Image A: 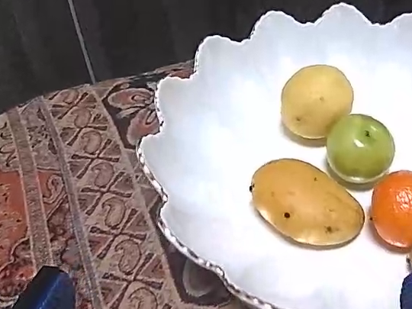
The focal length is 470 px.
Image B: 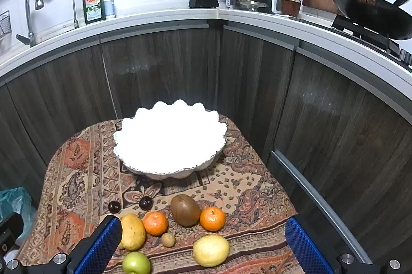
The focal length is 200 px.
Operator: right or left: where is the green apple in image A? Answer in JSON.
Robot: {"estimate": "right"}
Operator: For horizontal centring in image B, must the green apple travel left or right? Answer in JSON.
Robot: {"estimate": "right"}
